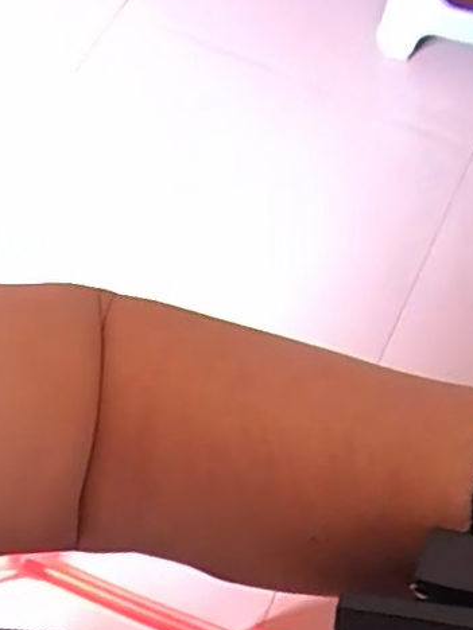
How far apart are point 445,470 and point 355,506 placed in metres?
0.029

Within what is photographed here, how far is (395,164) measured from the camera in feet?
3.906

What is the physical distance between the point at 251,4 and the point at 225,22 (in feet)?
0.211

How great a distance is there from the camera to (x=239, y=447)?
0.733 feet

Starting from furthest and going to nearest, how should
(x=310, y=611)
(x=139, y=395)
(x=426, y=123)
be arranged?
(x=426, y=123) > (x=310, y=611) > (x=139, y=395)

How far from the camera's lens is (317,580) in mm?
225

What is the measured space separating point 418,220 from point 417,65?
237 millimetres

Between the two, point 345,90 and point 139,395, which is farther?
point 345,90

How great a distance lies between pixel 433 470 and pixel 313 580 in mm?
58

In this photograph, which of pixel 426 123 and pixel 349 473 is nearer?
pixel 349 473

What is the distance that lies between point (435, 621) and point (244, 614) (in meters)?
0.786

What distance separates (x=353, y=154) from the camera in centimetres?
121.9

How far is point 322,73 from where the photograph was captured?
1199 millimetres

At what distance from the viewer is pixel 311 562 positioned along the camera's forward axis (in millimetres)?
221

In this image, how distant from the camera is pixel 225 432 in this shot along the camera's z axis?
22.5cm

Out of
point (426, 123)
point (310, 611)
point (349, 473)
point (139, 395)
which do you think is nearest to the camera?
point (349, 473)

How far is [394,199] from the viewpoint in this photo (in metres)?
1.191

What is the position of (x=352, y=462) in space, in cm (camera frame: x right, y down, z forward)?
(3.2, 4.0, 20.5)

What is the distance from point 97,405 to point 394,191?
1012 millimetres

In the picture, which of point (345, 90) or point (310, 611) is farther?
point (345, 90)

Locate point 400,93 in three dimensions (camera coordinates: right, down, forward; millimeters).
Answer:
(258, -347, 1171)

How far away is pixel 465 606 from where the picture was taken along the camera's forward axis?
0.168 meters

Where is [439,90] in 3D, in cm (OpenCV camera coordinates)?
(31.4, -34.6, 114.9)
